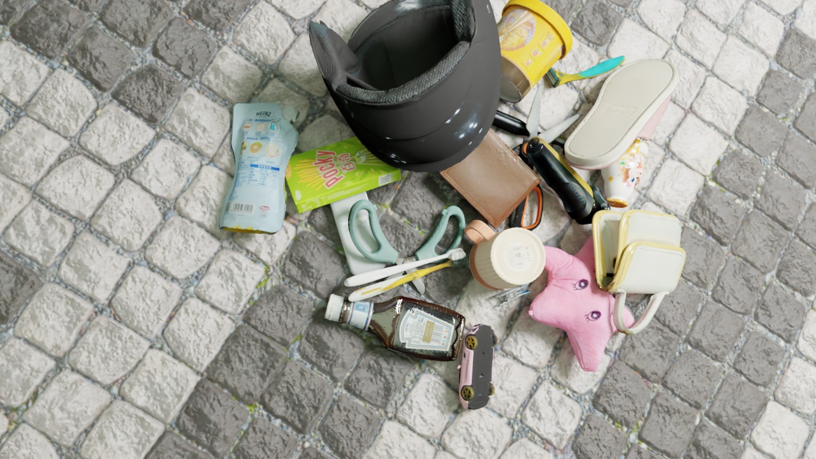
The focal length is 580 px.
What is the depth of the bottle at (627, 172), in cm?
89.9
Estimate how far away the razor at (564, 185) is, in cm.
86.0
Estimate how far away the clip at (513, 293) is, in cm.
86.8
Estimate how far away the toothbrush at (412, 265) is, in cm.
82.7
